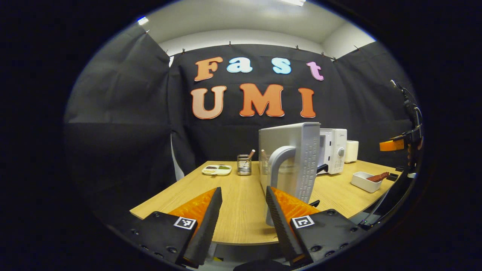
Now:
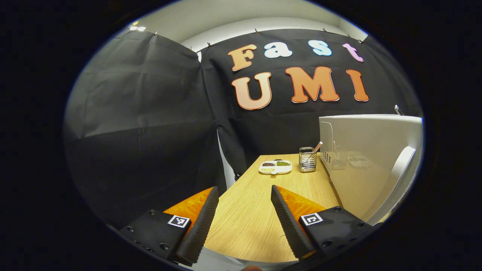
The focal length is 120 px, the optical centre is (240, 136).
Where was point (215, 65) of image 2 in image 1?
[181, 72]
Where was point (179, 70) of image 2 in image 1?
[149, 73]
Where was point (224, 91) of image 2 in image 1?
[183, 98]
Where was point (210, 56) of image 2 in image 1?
[180, 62]
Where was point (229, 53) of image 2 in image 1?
[197, 63]
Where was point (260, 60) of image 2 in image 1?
[221, 74]
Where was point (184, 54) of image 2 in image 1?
[158, 57]
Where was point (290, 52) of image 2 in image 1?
[250, 69]
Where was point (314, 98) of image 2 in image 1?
[261, 113]
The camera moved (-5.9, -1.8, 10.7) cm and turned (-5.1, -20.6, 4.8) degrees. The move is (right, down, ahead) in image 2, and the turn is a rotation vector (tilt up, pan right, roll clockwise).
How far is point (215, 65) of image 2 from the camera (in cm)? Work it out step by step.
Same point in image 1: (181, 72)
Lens distortion: too large to triangulate
Depth by eye ≈ 92.7 cm
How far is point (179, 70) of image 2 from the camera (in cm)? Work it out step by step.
Same point in image 1: (149, 73)
Lens distortion: too large to triangulate
Depth by eye ≈ 68.8 cm
